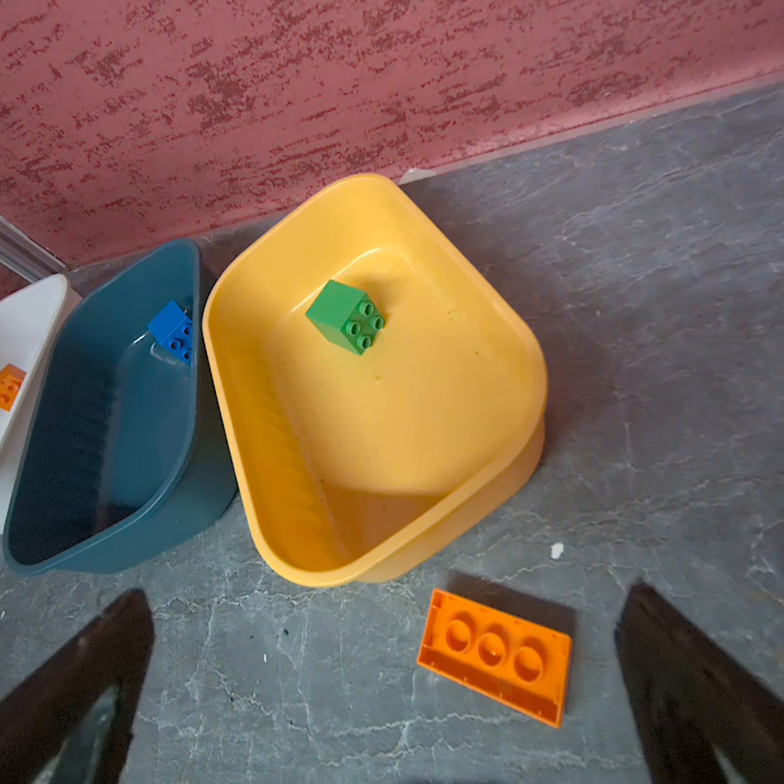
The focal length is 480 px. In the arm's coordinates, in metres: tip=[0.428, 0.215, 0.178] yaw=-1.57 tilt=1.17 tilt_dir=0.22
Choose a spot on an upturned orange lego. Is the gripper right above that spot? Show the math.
Upturned orange lego: pixel (494, 658)
Going straight down, the gripper lands at: (539, 680)
Gap right in the picture: about -0.019 m
Gap up in the picture: about 0.008 m
Picture right, in the arm's axes = (cos(yaw), sin(yaw)) = (cos(-1.57), sin(-1.57)) = (0.001, -1.000)
Picture up, in the arm's axes = (-sin(yaw), cos(yaw)) = (1.000, 0.001)
Move = gap right * picture right + gap up * picture up = -0.019 * (0.001, -1.000) + 0.008 * (1.000, 0.001) = (0.008, 0.019) m
New position = tip + move = (0.428, 0.215) + (0.008, 0.019) = (0.436, 0.234) m
Distance to move = sqrt(0.008^2 + 0.019^2) = 0.021 m
Lined up (within 0.02 m)? 0.021 >= 0.02, so no
